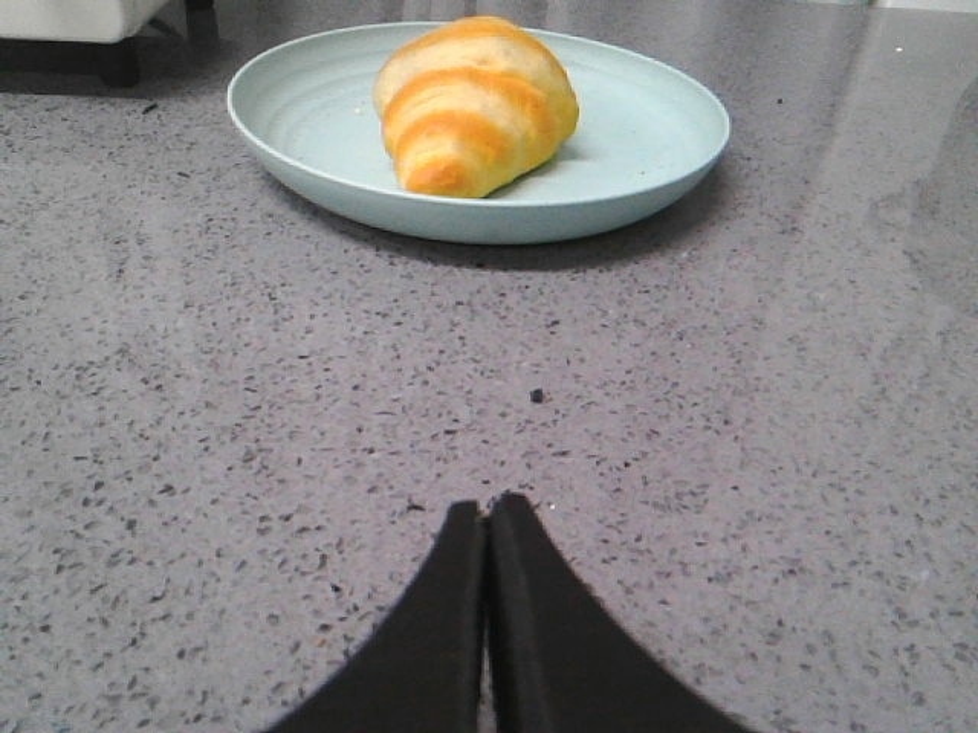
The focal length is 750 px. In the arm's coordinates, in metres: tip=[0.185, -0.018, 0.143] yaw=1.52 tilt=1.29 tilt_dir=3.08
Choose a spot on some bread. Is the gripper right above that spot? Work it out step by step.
Bread: at (474, 103)
Spot straight below the gripper: (494, 683)
Gap right in the image ≈ -0.004 m
Gap up in the image ≈ 0.201 m
Image right, in the arm's axes = (cos(yaw), sin(yaw)) = (cos(1.52), sin(1.52)) = (0.051, 0.999)
Image up, in the arm's axes = (-sin(yaw), cos(yaw)) = (-0.999, 0.051)
Move = gap right · image right + gap up · image up = -0.004 · (0.051, 0.999) + 0.201 · (-0.999, 0.051) = (-0.201, 0.006) m
Target = tip + move = (0.185, -0.018) + (-0.201, 0.006) = (-0.016, -0.012) m
Distance to move = √((-0.201)² + 0.006²) = 0.201 m
Lined up (within 0.02 m)? 0.201 ≥ 0.02, so no
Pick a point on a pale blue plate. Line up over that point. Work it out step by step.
Pale blue plate: at (642, 153)
Spot straight below the gripper: (494, 683)
Gap right in the image ≈ 0.069 m
Gap up in the image ≈ 0.239 m
Image right, in the arm's axes = (cos(yaw), sin(yaw)) = (cos(1.52), sin(1.52)) = (0.051, 0.999)
Image up, in the arm's axes = (-sin(yaw), cos(yaw)) = (-0.999, 0.051)
Move = gap right · image right + gap up · image up = 0.069 · (0.051, 0.999) + 0.239 · (-0.999, 0.051) = (-0.235, 0.081) m
Target = tip + move = (0.185, -0.018) + (-0.235, 0.081) = (-0.050, 0.063) m
Distance to move = √((-0.235)² + 0.081²) = 0.249 m
Lined up before moving (within 0.02 m)? 0.249 ≥ 0.02, so no
